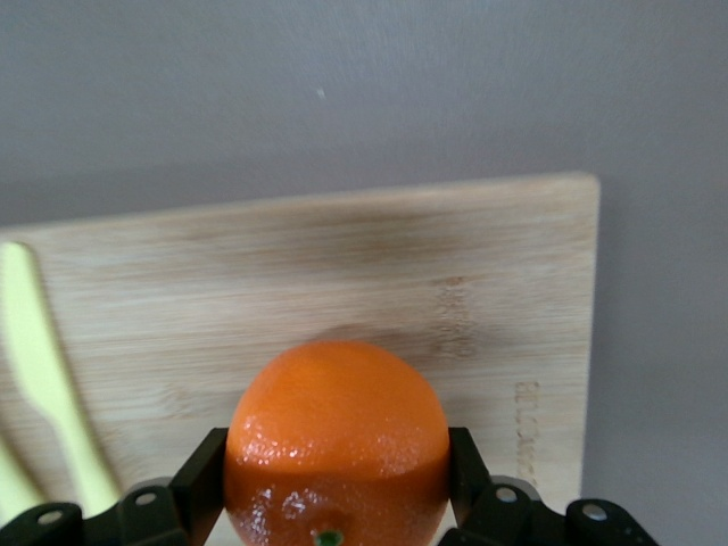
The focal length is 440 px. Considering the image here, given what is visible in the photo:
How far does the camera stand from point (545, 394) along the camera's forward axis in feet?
0.619

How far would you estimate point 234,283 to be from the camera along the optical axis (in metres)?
0.177

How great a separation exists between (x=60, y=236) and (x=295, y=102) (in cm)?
10.6

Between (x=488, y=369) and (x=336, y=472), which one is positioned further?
(x=488, y=369)

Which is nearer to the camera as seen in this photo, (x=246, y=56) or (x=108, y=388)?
(x=246, y=56)

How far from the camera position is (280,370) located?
14.1cm

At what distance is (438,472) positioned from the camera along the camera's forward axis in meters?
0.132

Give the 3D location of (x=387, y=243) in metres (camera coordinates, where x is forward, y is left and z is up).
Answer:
(0.170, -0.008, 0.013)

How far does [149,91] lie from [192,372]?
0.115m

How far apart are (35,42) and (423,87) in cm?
14.7

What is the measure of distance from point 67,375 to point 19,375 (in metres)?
0.020

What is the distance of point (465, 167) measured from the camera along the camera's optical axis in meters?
0.174

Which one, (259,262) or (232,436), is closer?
(232,436)

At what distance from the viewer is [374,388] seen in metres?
0.134

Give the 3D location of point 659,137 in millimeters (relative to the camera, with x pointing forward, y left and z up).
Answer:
(168, -112, 54)

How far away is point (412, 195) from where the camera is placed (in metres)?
0.165

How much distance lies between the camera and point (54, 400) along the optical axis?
193 millimetres

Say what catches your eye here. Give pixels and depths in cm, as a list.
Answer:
- orange (336, 443): 12.3 cm
